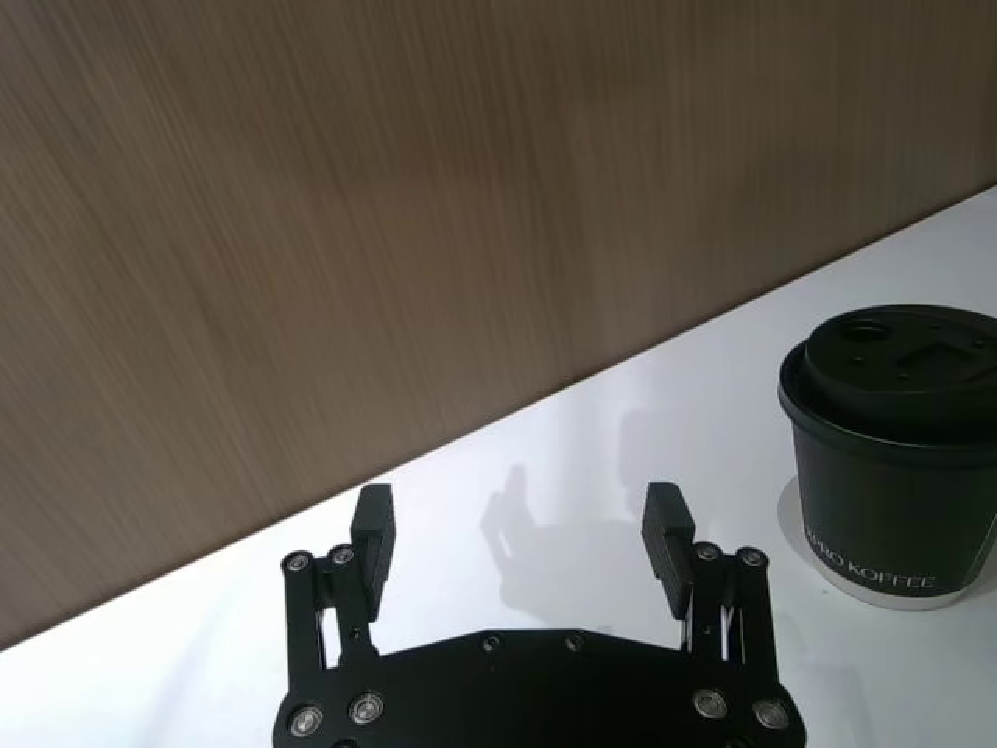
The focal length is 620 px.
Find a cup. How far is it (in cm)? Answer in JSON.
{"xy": [896, 452], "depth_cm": 19.8}
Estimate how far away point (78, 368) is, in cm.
30.6
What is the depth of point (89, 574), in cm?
34.8
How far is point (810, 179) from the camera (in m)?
0.49
